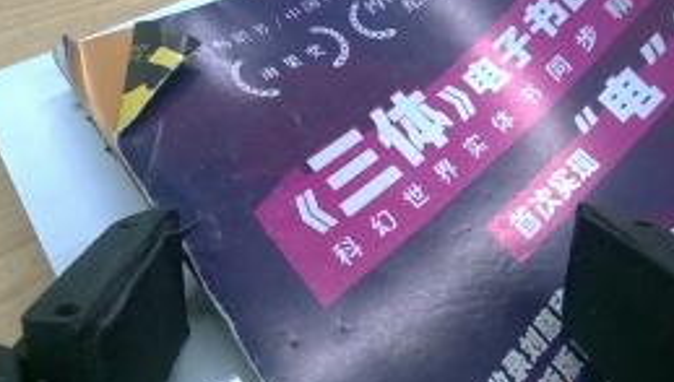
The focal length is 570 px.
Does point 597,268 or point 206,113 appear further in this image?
point 206,113

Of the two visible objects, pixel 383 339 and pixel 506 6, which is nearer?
pixel 383 339

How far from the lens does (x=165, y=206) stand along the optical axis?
0.09 metres

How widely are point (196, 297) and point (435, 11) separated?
0.08 m

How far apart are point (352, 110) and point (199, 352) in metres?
0.05

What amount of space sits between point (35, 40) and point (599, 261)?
0.16 meters

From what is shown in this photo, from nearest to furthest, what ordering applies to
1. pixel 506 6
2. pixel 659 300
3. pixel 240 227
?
1. pixel 659 300
2. pixel 240 227
3. pixel 506 6

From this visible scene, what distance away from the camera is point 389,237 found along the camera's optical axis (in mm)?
93

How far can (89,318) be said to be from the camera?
6.2cm

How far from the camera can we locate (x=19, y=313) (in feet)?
0.39

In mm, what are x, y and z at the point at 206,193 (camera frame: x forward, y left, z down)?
(94, 22, 0)

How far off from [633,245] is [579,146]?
36mm

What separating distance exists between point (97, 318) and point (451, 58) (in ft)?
0.29

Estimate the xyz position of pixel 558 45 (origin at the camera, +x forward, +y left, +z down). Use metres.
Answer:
(0.122, -0.046, -0.031)

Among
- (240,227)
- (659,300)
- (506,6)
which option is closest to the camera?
(659,300)

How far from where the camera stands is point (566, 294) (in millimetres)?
89

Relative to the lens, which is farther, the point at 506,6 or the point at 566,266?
the point at 506,6

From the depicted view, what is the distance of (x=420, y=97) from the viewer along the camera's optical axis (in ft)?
0.37

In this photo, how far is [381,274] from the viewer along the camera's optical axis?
8.9 centimetres

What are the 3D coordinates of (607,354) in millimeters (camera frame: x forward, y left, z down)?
(79, -38, 23)

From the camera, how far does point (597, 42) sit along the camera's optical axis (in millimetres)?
122

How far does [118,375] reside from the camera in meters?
0.07

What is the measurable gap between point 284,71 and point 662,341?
3.08 inches
